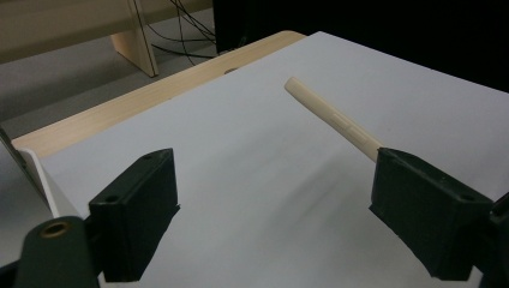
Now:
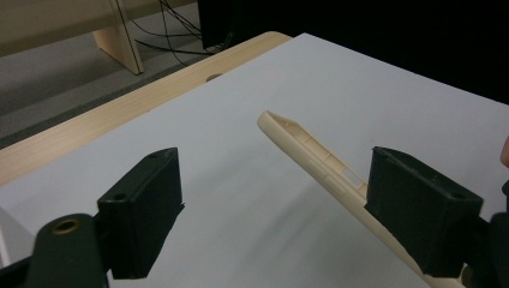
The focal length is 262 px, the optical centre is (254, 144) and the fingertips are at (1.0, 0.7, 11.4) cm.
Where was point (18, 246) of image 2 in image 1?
[64, 205]
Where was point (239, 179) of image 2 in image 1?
[257, 159]
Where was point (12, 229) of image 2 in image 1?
[57, 193]
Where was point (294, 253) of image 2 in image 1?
[310, 227]
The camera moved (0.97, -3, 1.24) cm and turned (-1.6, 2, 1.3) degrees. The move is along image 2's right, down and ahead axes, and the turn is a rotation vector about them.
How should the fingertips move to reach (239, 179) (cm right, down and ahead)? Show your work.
Match in image 1: (257, 159)
Lens distortion: small
Without the rotation = (257, 159) rotated by (1.6, -2, -1.3) degrees = (248, 152)
Shift in y = 152 - 179 = -27 px
Pixels from centre = 152 - 144 = 8 px
Depth = (focal length · move down - pixels from centre · move ahead) / shift = (262 · (-3) - 8 · 1.24) / (-27) = (-786 - 9.92) / (-27) = -795.92 / (-27) = 29.5 cm
Right of the camera = (x - centre x) · depth / focal length = (239 - 254) · 29.5 / 262 = -1.7 cm
Down from the camera = (y - centre y) · depth / focal length = (179 - 144) · 29.5 / 262 = 3.9 cm
Offset = (right, down, depth) - fingertips = (-1.7, 3.9, 29.5) - (1.0, 0.7, 11.4) = (-2.7, 3.2, 18.1) cm
Between the fingers? no
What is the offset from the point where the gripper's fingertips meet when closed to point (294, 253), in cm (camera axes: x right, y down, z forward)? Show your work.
Match in image 1: (310, 227)
Lens distortion: small
Without the rotation = (310, 227) rotated by (1.6, -2, -1.3) degrees = (302, 217)
Shift in y = 217 - 253 = -36 px
Pixels from centre = 217 - 144 = 73 px
Depth = (focal length · move down - pixels from centre · move ahead) / shift = (262 · (-3) - 73 · 1.24) / (-36) = (-786 - 90.52) / (-36) = -876.52 / (-36) = 24.3 cm
Right of the camera ≈ 3.8 cm
Down from the camera ≈ 10.3 cm
Offset = (right, down, depth) - fingertips = (3.8, 10.3, 24.3) - (1.0, 0.7, 11.4) = (2.8, 9.6, 12.9) cm
Between the fingers? no
